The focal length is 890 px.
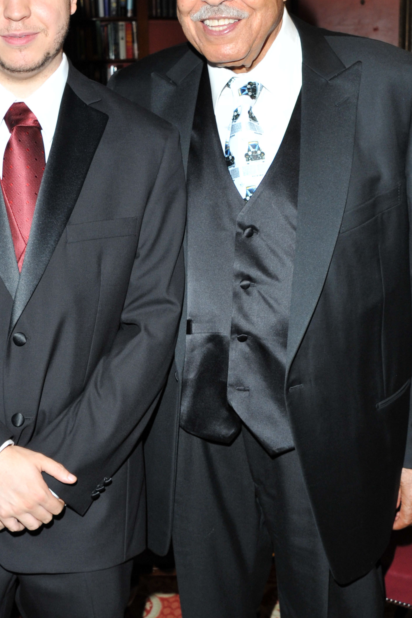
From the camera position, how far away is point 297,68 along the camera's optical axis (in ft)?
5.32

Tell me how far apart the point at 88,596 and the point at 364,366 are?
24.5 inches

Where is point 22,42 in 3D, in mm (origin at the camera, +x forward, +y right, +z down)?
(1427, -288, -417)

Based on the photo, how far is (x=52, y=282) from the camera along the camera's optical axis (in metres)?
1.44

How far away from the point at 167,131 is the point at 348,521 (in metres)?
0.75

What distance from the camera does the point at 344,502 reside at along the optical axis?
155 cm

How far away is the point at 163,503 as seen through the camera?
1.64 metres

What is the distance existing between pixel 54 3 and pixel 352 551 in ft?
3.43

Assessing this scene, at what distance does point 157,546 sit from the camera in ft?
5.43

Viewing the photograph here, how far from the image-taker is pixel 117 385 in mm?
1449

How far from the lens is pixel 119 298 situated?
1511 mm

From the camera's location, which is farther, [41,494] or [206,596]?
[206,596]

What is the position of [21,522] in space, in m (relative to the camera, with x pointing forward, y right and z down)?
(1.42, -0.30, 0.35)

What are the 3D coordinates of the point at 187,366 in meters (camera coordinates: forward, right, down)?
(1.58, -0.03, 0.10)

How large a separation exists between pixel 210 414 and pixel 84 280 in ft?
1.09

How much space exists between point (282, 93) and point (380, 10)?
7970 mm

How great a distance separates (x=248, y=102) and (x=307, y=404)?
54cm

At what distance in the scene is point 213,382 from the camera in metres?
1.57

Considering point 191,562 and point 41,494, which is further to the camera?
point 191,562

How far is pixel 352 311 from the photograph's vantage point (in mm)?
1518
